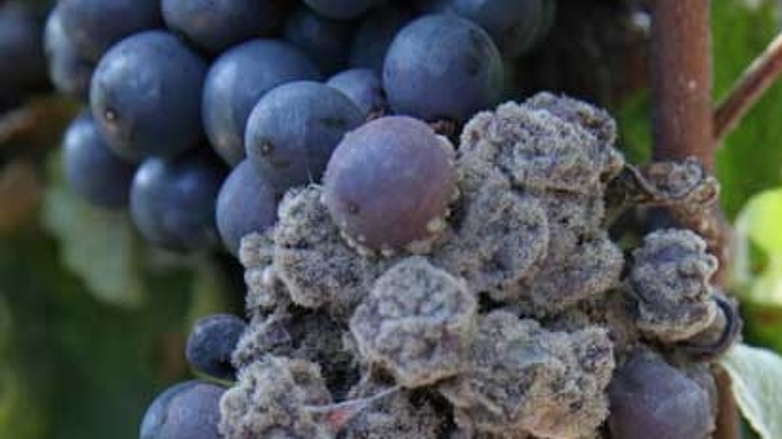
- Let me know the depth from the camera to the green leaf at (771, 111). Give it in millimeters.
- 296 millimetres.
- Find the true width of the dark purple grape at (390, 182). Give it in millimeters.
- 14 millimetres.
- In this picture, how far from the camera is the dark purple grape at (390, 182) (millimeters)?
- 215 millimetres.
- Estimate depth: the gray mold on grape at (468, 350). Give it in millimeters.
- 219 millimetres.
